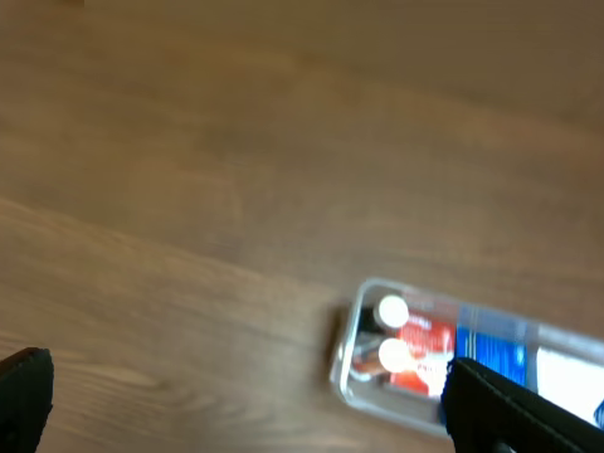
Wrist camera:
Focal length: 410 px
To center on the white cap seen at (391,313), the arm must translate right.
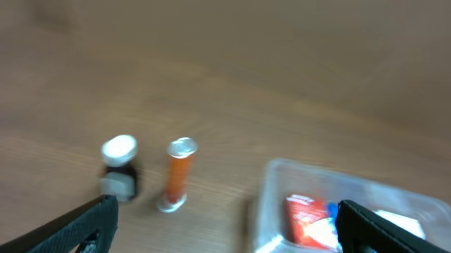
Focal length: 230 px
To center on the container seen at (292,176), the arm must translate right.
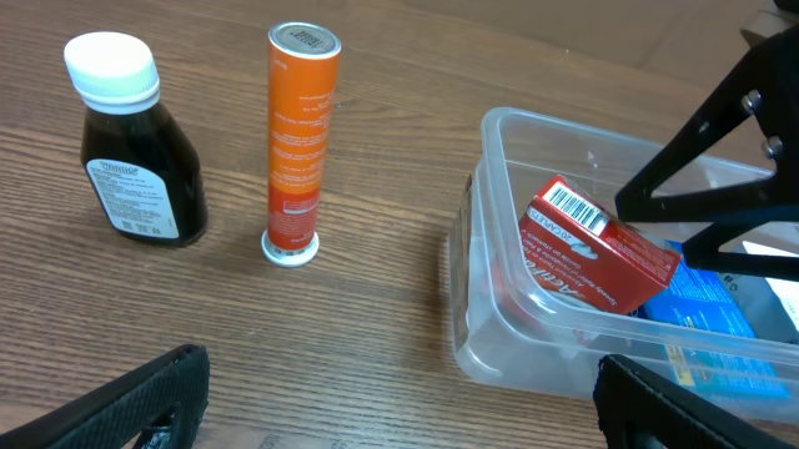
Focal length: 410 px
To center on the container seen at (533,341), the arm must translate right.
